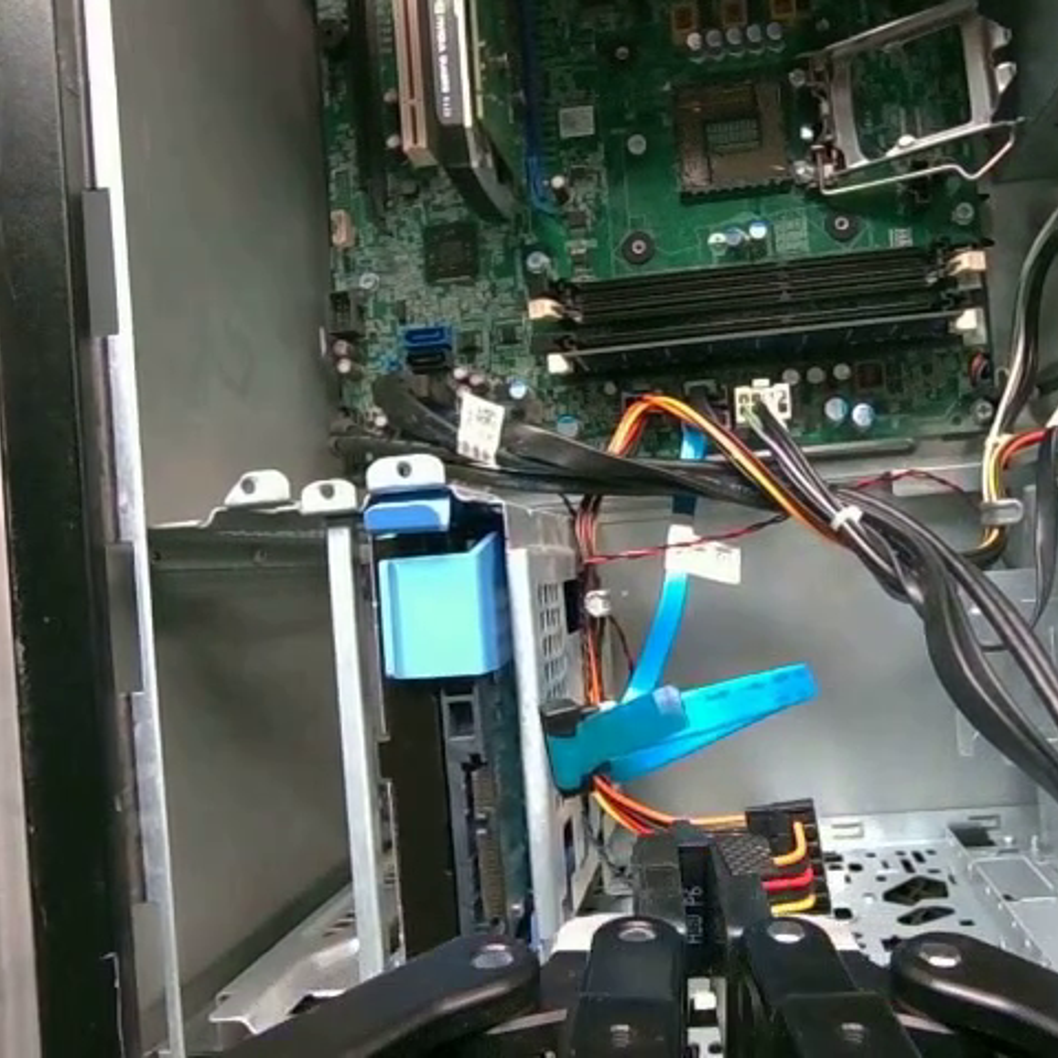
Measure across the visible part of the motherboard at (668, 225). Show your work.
True span: about 24.5 cm
Endpoints: (331, 225), (981, 225)
Span in pixels = 981 - 331 = 650 px
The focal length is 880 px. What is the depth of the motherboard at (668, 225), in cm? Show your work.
Distance from the camera = focal length * true span / span in pixels = 880 * 24.5 / 650 = 33.2 cm
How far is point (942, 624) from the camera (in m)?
0.227
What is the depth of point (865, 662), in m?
0.336
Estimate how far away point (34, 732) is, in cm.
18.1
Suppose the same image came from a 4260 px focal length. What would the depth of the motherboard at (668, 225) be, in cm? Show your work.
Distance from the camera = focal length * true span / span in pixels = 4260 * 24.5 / 650 = 160.6 cm
